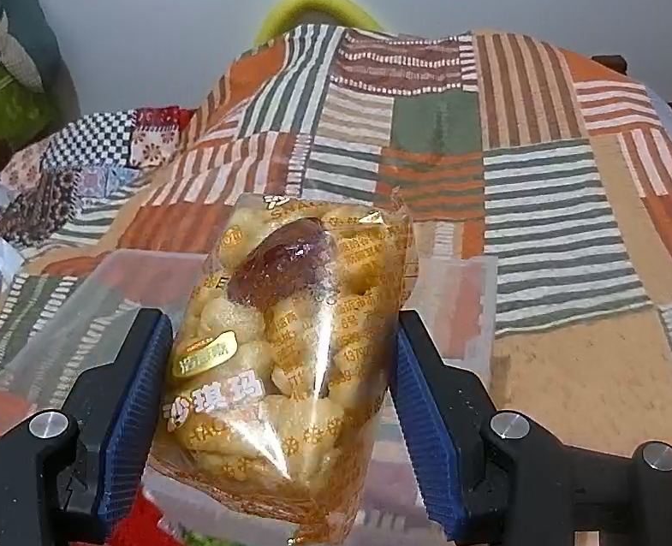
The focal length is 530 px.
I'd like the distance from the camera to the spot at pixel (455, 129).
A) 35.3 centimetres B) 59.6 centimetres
B
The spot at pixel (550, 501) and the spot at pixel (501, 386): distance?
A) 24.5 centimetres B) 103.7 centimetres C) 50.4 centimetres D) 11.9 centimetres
A
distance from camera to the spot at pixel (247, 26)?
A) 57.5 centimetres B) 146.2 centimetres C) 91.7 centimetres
B
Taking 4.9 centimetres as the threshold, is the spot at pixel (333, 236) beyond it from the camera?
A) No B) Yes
B
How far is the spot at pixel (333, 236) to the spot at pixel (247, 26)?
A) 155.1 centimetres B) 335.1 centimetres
A
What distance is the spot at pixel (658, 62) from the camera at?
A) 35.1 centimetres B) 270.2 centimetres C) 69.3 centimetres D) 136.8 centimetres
D
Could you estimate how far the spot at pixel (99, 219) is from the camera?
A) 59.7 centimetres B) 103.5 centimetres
A
